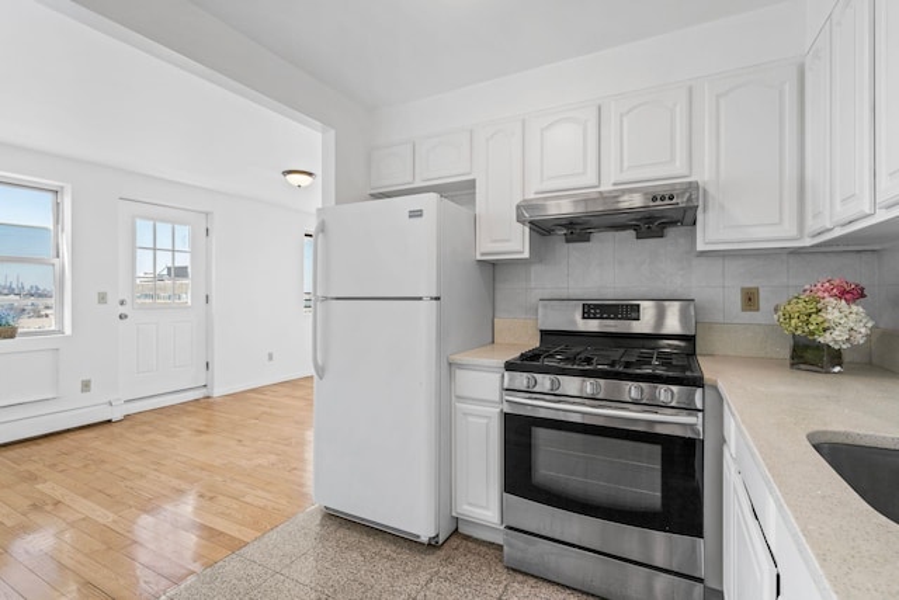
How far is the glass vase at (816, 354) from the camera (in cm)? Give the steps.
Endpoints: (789, 351), (843, 360)
Actual size ~ 21.5 cm
Size in the image = sqrt((843 - 789)**2 + (360 - 351)**2) = 55 px
Focal length ~ 450 px
Depth = focal length * actual size / size in the image = 450 * 21.5 / 55 = 175.9 cm
